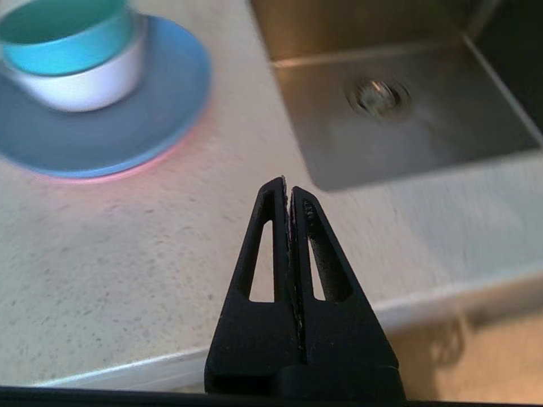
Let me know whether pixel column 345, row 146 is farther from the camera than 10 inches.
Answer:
Yes
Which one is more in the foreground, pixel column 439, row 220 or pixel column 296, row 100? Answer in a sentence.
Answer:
Depth-wise, of pixel column 439, row 220 and pixel column 296, row 100, the nearer is pixel column 439, row 220.
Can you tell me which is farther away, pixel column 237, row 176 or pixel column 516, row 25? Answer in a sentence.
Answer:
Looking at pixel column 237, row 176 and pixel column 516, row 25, the one further back is pixel column 516, row 25.
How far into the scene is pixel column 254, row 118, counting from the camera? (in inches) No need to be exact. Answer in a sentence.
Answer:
From where the picture was taken, pixel column 254, row 118 is about 14 inches away.
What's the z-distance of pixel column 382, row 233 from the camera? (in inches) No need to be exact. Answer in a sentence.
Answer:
The picture puts pixel column 382, row 233 at a depth of 12 inches.
